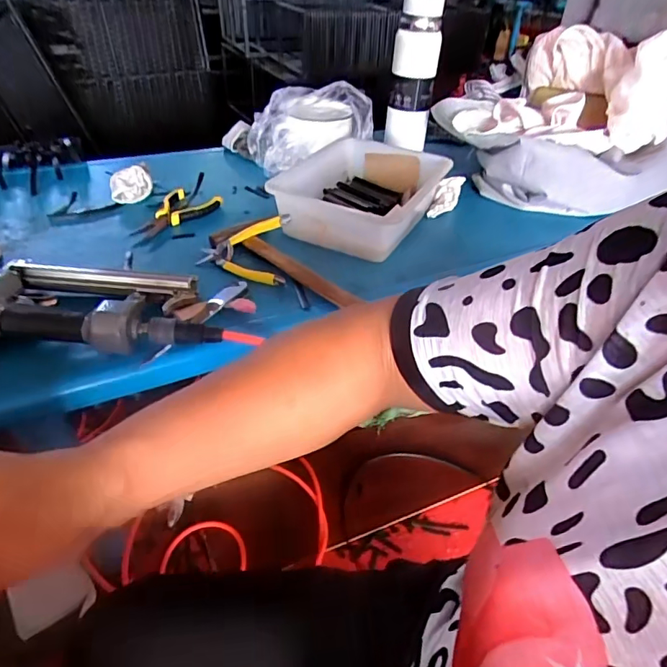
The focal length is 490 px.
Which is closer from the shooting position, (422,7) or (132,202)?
(132,202)

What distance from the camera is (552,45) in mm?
901

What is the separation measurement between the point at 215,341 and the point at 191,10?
1.76 meters

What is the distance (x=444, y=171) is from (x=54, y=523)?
2.410ft

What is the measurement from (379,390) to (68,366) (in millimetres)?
350

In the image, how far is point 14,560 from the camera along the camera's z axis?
179 mm

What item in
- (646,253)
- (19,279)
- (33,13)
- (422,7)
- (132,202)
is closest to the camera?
(646,253)

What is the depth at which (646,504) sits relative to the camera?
19.0 cm

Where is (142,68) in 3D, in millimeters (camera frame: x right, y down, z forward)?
(-706, -980, 1803)

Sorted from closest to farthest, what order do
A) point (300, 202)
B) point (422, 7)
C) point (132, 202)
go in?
point (300, 202), point (132, 202), point (422, 7)

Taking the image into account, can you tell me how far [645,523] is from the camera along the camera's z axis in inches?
7.38

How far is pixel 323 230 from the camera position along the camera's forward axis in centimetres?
68.1

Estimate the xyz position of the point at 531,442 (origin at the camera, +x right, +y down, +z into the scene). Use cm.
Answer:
(10.9, 6.0, 27.0)

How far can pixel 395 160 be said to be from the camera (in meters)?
0.85

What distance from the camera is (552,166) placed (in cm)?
77.6

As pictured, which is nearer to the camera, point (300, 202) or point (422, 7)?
point (300, 202)

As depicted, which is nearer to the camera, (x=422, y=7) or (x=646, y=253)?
(x=646, y=253)

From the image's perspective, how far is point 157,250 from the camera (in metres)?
0.66

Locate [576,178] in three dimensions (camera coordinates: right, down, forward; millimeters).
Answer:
(391, -248, 785)

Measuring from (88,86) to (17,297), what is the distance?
1594mm

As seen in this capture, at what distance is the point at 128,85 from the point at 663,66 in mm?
1796

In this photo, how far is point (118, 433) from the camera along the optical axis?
0.23 metres

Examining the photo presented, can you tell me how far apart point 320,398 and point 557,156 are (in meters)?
0.68
